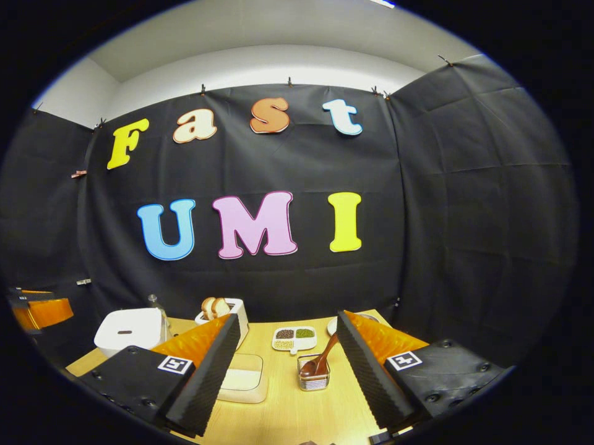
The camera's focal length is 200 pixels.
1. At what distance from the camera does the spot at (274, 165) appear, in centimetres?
Approx. 88.9 centimetres
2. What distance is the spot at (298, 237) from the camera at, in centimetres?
Approx. 88.8 centimetres
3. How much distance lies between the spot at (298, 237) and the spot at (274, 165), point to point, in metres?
Approx. 0.391 metres
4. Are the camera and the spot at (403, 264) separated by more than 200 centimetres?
No
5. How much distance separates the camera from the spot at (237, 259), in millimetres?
Approx. 847 millimetres
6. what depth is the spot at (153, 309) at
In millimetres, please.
Approx. 487 millimetres
